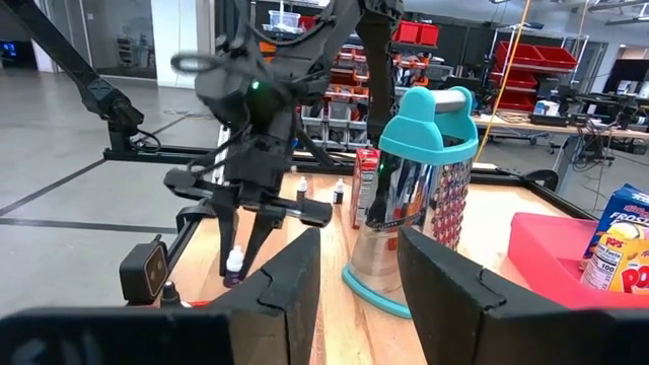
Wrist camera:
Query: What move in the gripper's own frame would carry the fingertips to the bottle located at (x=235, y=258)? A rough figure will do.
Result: Should be 4 inches to the left, 6 inches down and 8 inches forward.
